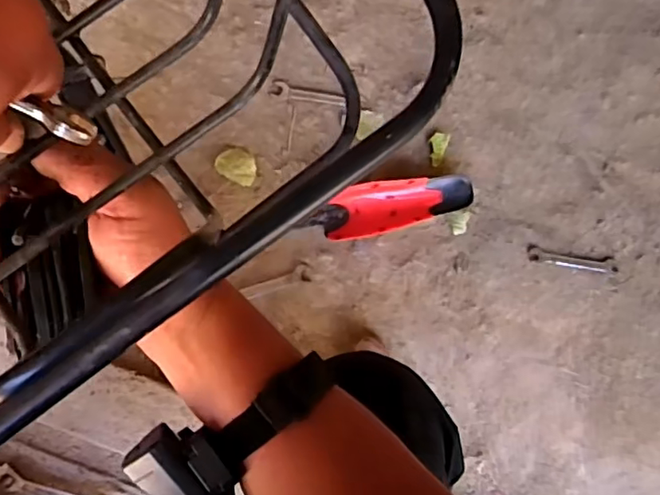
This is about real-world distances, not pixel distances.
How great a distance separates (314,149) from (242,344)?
0.660 m

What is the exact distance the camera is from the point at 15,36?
0.638 feet

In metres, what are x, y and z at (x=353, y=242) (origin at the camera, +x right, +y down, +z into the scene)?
(0.034, -0.003, 0.923)

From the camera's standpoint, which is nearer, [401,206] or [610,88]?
[401,206]

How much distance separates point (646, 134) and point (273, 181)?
646 mm

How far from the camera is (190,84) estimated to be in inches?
37.01

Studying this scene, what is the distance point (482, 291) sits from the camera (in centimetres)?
92.9

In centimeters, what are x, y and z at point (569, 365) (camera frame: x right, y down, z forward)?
(36.8, 18.6, 91.3)

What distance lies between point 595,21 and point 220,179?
70.4 centimetres

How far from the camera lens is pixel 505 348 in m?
0.911

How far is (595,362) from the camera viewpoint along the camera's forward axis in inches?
36.16

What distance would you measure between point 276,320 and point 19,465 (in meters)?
0.406

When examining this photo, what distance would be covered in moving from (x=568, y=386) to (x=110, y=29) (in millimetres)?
892

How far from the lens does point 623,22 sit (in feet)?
3.596

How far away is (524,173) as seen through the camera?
1.005 metres

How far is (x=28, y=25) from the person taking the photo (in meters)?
0.200

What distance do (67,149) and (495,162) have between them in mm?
810

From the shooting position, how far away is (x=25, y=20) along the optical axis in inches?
7.82

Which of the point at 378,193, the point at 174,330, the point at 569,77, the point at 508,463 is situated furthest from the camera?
the point at 569,77

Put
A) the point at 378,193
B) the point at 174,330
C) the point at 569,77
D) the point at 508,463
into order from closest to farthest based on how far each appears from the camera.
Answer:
1. the point at 174,330
2. the point at 508,463
3. the point at 378,193
4. the point at 569,77

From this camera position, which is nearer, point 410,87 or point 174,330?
point 174,330

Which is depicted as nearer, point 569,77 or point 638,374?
point 638,374

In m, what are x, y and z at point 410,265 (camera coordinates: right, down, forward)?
(0.122, 0.031, 0.915)
